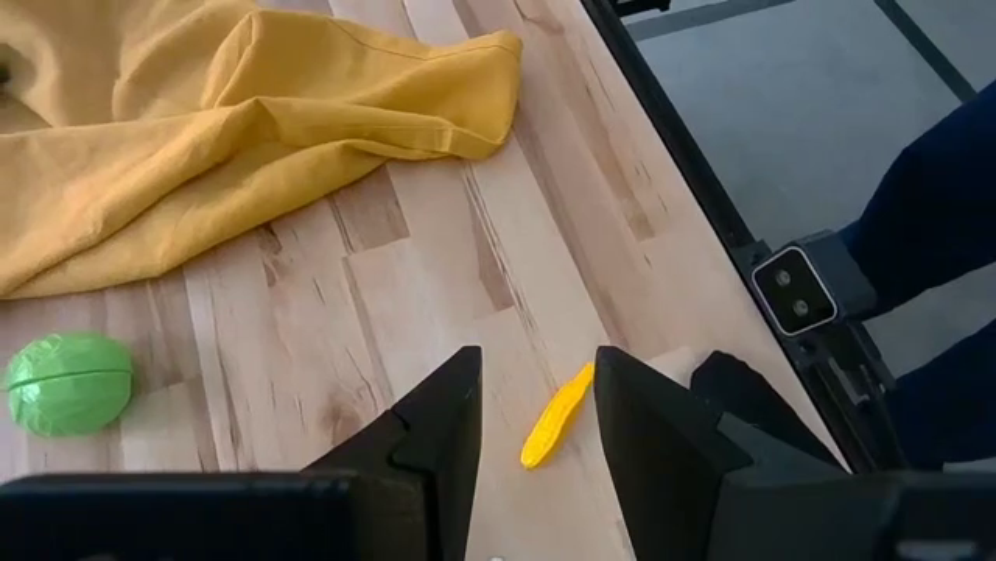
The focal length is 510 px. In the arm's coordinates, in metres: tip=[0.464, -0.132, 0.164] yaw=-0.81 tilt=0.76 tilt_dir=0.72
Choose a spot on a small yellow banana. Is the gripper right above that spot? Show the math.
Small yellow banana: pixel (554, 419)
Spot straight below the gripper: (510, 450)
Gap right in the image ~ 0.022 m
Gap up in the image ~ 0.015 m
Image right, in the arm's axes = (cos(yaw), sin(yaw)) = (cos(-0.81), sin(-0.81)) = (0.689, -0.724)
Image up, in the arm's axes = (-sin(yaw), cos(yaw)) = (0.724, 0.689)
Move = gap right * image right + gap up * image up = 0.022 * (0.689, -0.724) + 0.015 * (0.724, 0.689) = (0.026, -0.006) m
Goal = tip + move = (0.464, -0.132) + (0.026, -0.006) = (0.490, -0.138) m
Distance to move = sqrt(0.026**2 + (-0.006)**2) = 0.027 m
Lined up (within 0.02 m)? 0.027 >= 0.02, so no
